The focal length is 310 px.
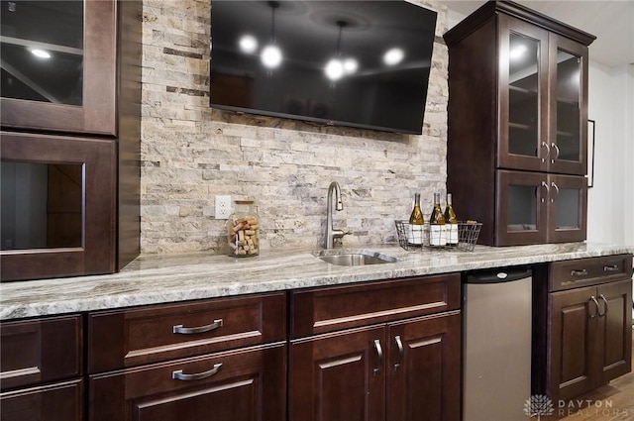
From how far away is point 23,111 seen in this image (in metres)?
0.96

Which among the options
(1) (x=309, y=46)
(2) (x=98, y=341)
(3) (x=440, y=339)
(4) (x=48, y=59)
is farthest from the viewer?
(1) (x=309, y=46)

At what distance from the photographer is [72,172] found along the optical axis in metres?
1.04

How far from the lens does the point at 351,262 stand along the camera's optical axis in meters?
1.78

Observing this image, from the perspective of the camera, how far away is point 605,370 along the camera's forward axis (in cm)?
187

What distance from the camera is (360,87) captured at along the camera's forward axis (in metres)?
1.85

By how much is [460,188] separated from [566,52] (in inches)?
46.9

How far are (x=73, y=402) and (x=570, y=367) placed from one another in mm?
2301

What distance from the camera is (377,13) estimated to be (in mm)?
1821

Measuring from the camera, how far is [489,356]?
1.47 m

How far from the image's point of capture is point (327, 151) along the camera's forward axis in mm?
1928

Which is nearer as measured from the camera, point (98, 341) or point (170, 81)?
point (98, 341)

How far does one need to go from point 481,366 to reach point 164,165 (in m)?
1.81

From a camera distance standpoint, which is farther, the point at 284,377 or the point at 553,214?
the point at 553,214

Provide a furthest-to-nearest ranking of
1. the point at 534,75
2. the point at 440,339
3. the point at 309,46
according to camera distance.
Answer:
1. the point at 534,75
2. the point at 309,46
3. the point at 440,339

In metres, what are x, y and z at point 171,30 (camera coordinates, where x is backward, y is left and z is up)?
(-1.55, 0.73, 0.91)

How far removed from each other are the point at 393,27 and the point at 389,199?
1075 mm

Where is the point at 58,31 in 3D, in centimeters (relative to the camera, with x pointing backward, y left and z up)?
(-102, 86, 60)

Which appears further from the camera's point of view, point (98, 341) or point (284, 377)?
point (284, 377)

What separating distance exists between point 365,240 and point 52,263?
157 cm

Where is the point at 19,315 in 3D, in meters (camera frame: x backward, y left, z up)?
(-0.77, 0.74, -0.26)

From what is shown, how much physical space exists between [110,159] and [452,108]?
2165 mm

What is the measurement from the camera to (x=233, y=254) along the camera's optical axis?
4.83 feet
